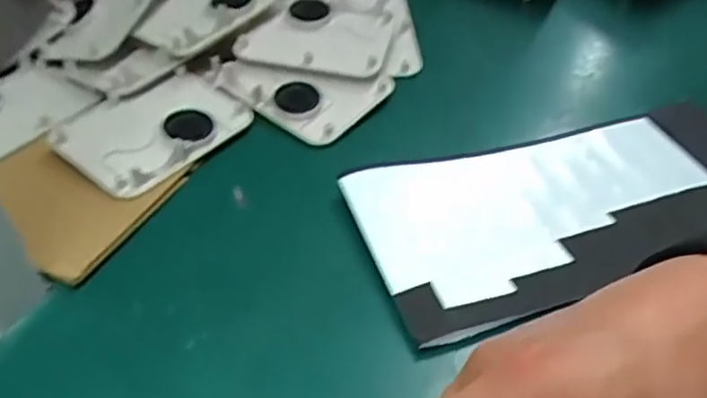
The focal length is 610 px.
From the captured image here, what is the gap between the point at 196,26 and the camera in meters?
0.509

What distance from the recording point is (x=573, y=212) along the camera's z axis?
0.521m

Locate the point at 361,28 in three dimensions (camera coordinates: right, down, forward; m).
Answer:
(0.007, -0.146, 0.527)

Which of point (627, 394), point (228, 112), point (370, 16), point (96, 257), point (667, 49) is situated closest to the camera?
point (627, 394)

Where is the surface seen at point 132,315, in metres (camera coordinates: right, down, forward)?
(-0.133, 0.070, 0.370)

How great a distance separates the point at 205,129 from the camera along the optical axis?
0.473 meters

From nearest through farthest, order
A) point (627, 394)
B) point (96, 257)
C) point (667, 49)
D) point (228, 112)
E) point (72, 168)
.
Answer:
point (627, 394) → point (96, 257) → point (72, 168) → point (228, 112) → point (667, 49)

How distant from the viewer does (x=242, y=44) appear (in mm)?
524

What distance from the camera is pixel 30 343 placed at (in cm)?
35.2

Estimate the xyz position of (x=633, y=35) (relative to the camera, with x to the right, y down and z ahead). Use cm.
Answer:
(27.7, -16.2, 60.7)

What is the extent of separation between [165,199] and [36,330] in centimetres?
11.5

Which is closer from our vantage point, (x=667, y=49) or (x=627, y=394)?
(x=627, y=394)

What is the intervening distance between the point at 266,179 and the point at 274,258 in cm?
7.2

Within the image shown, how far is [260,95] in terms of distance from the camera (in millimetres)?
492

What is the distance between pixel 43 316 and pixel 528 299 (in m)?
0.287

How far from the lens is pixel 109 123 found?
0.465 metres

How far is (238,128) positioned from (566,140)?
25.2 centimetres

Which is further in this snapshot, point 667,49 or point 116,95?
point 667,49

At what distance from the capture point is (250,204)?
423 mm

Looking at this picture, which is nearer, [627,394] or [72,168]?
[627,394]

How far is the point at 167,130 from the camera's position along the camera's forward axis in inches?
17.97

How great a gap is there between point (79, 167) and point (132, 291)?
11.4 cm

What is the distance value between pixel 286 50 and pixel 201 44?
0.069 meters
